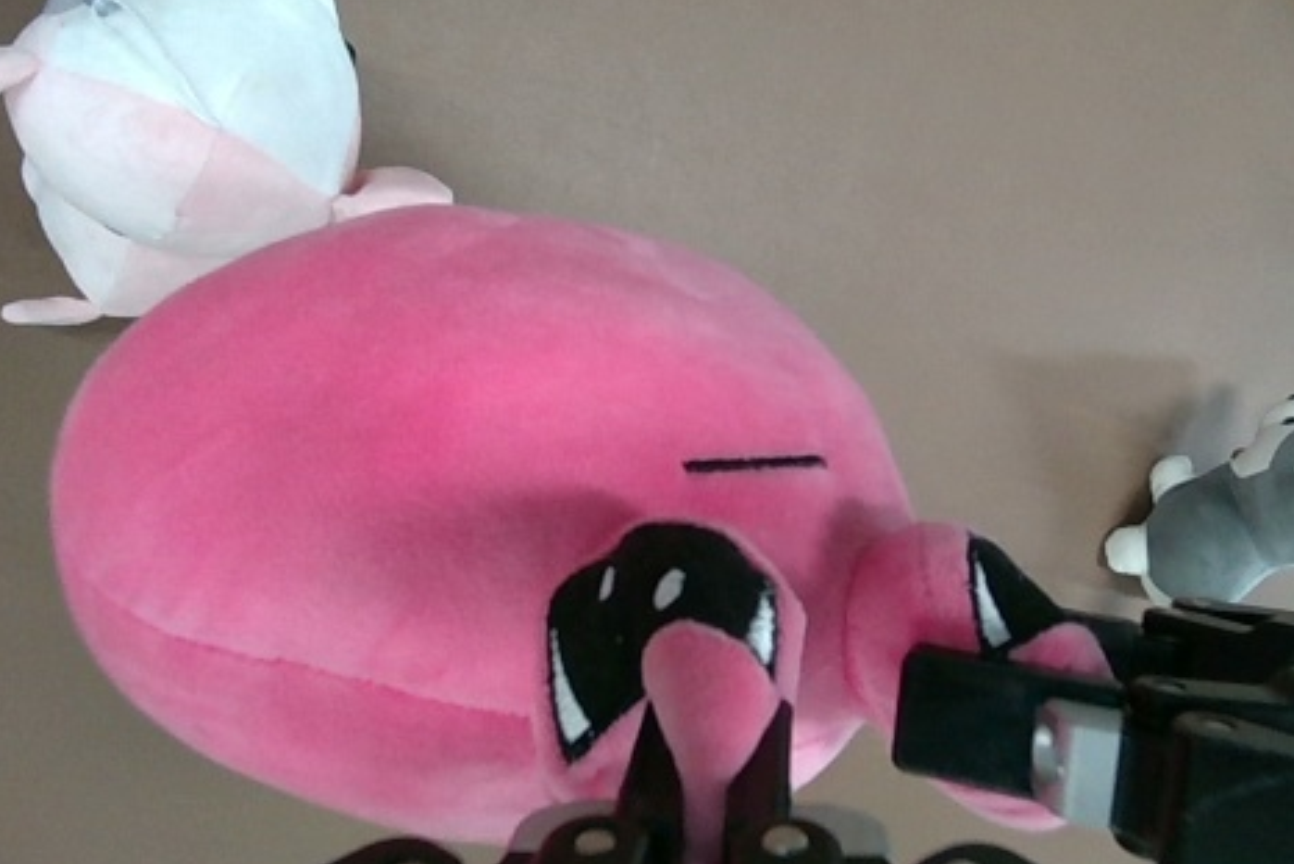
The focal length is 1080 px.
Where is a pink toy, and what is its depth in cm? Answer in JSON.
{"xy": [437, 487], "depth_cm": 18.8}
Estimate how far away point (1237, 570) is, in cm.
82.3
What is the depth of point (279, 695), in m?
0.179
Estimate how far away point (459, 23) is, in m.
0.514
